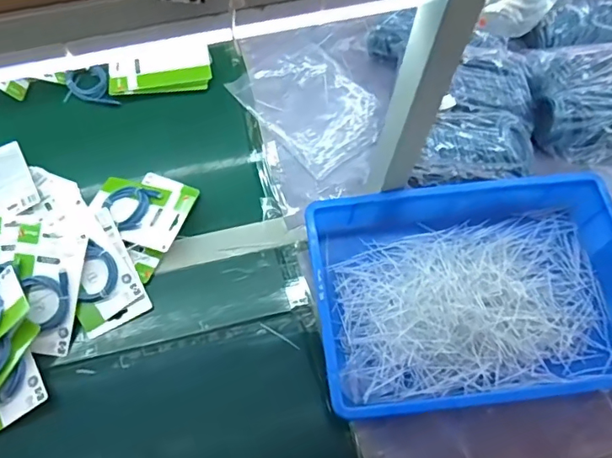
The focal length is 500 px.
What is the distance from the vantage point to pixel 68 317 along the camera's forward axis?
0.684 m

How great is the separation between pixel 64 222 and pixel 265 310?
1.055ft

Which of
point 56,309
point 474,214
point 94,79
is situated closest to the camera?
point 56,309

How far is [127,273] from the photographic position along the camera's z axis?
711mm

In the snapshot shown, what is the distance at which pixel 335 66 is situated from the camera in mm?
933

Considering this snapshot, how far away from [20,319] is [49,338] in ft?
0.154

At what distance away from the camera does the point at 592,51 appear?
83.2cm

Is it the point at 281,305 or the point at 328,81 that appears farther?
the point at 328,81

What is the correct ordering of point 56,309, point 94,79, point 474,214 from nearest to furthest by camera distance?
point 56,309 < point 474,214 < point 94,79

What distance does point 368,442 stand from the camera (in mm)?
645

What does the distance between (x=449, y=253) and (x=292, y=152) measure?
12.11 inches

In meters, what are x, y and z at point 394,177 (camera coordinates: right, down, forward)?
(0.116, -0.069, 0.675)

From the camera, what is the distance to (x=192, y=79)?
0.897 m

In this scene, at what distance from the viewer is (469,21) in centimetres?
47.0

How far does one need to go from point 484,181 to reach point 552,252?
5.97 inches

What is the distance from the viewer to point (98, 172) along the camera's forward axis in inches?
33.18

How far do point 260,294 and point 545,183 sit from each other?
438 mm

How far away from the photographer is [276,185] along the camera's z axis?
32.40 inches

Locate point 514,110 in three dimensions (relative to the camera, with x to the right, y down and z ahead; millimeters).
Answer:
(328, -188, 812)

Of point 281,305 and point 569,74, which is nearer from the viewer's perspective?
point 281,305

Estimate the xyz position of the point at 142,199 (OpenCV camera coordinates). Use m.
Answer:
(-0.258, -0.047, 0.765)

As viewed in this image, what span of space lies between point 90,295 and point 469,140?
1.981 feet

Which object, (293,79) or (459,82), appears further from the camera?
(293,79)
